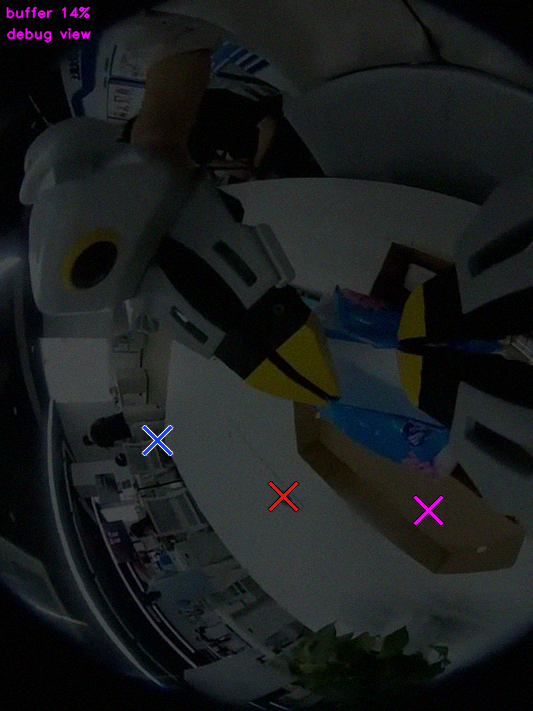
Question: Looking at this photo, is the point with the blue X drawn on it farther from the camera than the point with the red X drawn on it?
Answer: Yep

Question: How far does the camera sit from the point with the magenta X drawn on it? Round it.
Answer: 0.20m

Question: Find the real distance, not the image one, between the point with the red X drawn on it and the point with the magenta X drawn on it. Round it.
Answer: 0.31m

